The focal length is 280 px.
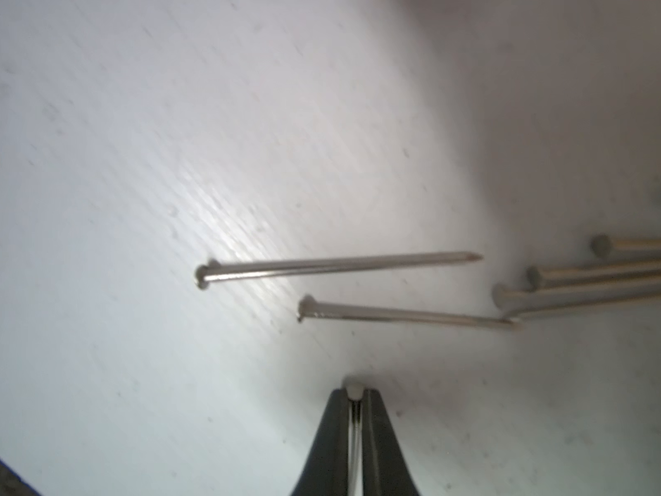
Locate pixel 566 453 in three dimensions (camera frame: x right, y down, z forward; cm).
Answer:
(8.8, 7.1, 9.7)

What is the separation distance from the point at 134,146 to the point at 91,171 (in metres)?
0.015

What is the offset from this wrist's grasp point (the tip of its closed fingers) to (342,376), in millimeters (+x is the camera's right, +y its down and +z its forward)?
(-4, -9, 0)

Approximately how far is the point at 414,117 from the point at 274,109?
3.9 centimetres

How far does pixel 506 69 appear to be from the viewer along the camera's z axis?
0.072 metres

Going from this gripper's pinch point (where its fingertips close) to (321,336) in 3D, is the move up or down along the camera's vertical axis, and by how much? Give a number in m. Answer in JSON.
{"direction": "up", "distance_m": 0.022}

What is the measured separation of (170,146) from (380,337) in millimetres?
83

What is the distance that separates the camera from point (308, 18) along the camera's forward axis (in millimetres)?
73

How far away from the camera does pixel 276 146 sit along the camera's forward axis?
81mm

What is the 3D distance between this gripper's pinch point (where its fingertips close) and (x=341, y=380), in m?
0.009

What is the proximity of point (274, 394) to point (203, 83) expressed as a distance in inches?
3.65

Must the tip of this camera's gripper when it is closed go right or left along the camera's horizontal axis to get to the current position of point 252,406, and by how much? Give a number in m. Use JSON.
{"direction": "left", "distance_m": 0.035}

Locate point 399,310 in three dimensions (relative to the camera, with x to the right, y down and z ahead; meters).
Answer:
(0.023, 0.019, 0.089)

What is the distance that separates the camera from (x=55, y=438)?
0.109 metres

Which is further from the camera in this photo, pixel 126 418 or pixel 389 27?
pixel 126 418

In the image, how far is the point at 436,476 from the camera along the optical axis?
102 millimetres

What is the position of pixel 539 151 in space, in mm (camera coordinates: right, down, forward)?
(61, -26, 76)

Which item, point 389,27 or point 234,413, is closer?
point 389,27

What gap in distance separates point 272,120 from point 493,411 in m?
0.116

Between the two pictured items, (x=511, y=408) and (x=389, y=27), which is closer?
(x=389, y=27)

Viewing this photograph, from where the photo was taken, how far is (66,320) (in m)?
0.098

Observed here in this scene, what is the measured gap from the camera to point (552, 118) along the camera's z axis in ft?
0.242

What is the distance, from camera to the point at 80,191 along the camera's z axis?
88mm

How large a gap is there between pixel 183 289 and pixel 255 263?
0.025 metres

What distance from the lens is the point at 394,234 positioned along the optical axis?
84mm
